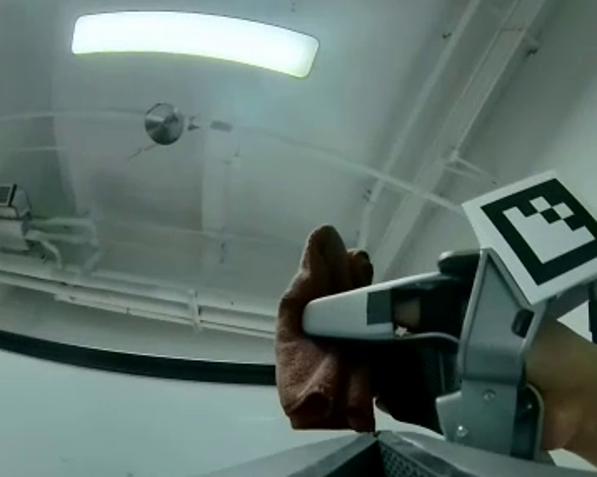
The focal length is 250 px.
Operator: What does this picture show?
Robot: A gripper with a black-and-white marker attached holds a brown cloth, with a ceiling and a bright light overhead.
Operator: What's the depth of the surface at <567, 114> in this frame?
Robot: 93.6 centimeters
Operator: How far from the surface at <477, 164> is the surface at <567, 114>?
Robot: 76.5 centimeters
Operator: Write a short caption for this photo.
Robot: Gripper holding a brown cloth
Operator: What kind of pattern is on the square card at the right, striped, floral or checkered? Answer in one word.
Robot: Checkered
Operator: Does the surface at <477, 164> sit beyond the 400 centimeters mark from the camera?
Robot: no
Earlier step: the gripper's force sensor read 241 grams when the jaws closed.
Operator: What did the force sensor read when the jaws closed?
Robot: The force sensor read 241 grams.
